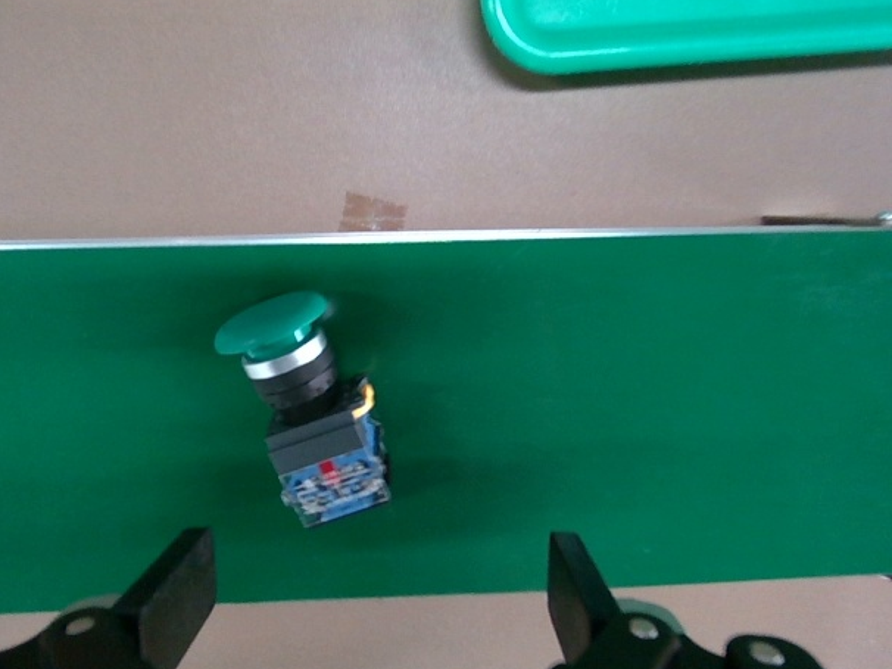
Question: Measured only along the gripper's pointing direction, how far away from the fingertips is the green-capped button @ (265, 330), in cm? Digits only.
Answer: 3.0

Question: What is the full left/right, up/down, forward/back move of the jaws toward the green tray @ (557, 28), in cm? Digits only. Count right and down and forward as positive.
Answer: (7.0, -18.5, 10.7)

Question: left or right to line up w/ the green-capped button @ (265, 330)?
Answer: left

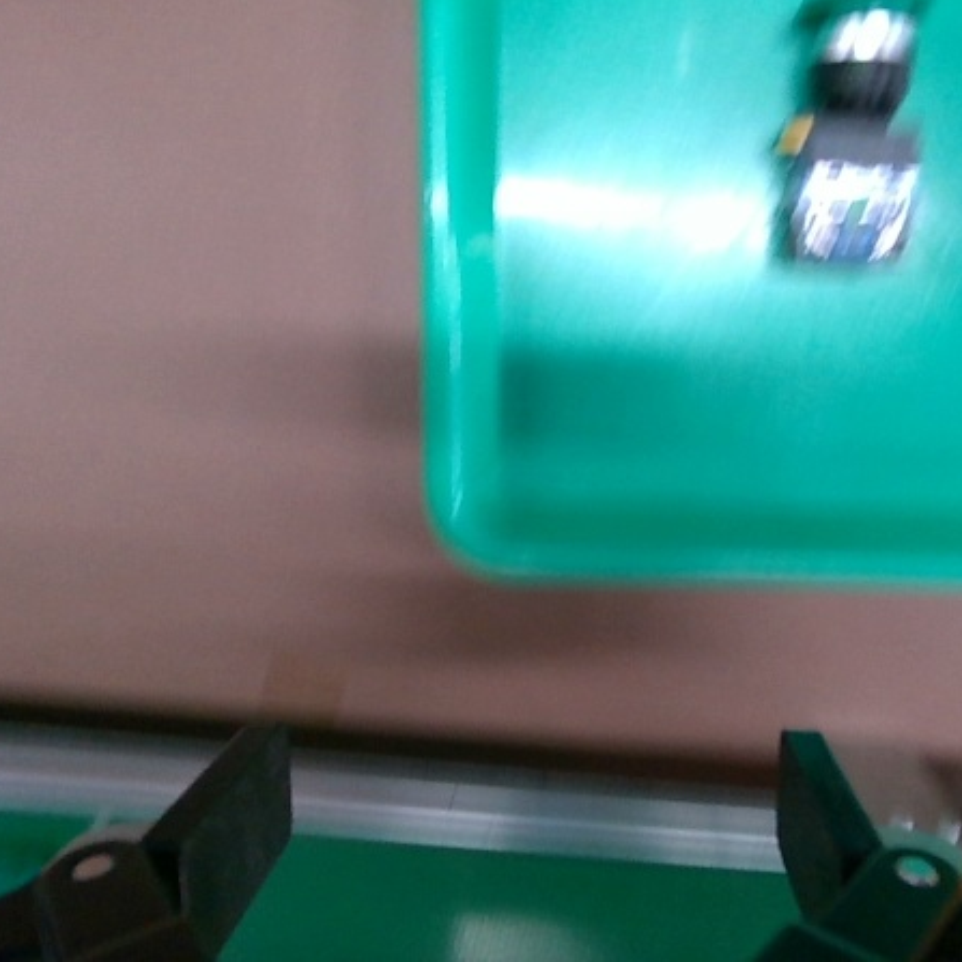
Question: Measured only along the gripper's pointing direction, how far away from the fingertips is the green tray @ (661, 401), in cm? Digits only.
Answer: 13.0

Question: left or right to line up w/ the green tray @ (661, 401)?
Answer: right

